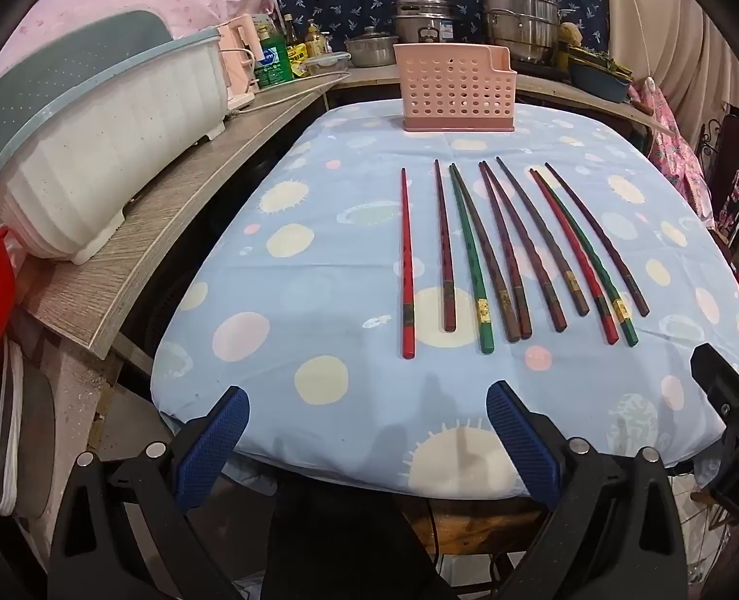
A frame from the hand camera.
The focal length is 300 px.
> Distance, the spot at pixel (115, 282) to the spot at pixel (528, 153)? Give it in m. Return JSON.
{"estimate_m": 0.494}
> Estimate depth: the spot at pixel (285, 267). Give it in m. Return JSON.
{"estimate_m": 0.251}
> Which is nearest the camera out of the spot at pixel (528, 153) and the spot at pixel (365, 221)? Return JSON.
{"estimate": "spot at pixel (365, 221)"}
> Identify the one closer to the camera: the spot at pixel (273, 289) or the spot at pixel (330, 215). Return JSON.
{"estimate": "spot at pixel (273, 289)"}
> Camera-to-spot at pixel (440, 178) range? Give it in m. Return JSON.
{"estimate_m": 0.304}
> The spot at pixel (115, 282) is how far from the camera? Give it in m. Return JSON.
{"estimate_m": 0.182}
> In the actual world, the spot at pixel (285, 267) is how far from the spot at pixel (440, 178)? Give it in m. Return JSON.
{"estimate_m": 0.193}
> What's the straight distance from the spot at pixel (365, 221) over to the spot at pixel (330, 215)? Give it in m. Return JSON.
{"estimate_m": 0.039}
